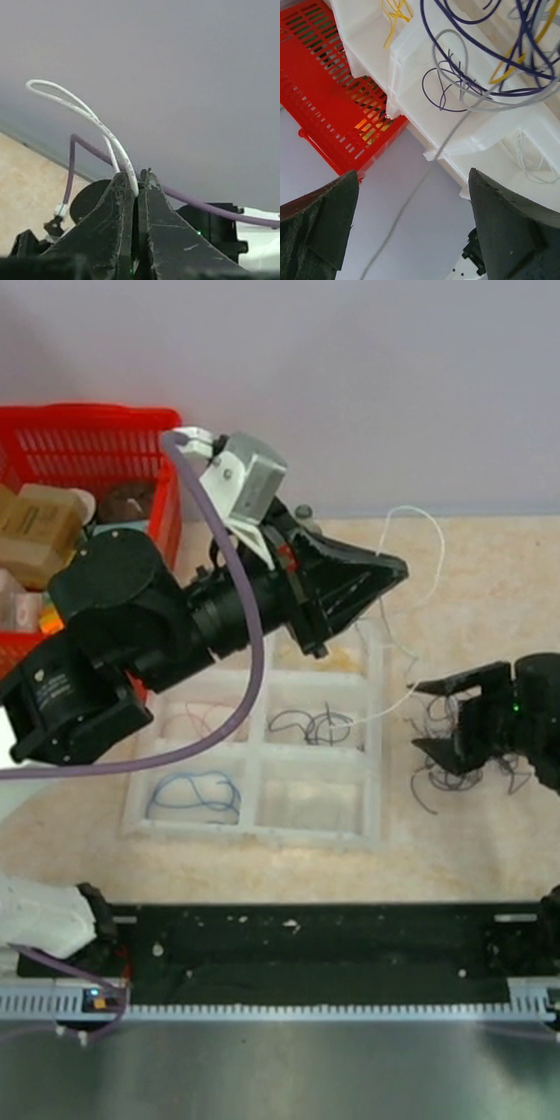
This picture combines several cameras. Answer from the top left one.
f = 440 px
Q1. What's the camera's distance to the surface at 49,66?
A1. approx. 86.1cm

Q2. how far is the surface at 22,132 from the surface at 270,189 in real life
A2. approx. 52.5cm

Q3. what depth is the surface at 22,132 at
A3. approx. 95.0cm

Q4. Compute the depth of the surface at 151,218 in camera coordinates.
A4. approx. 10.2cm

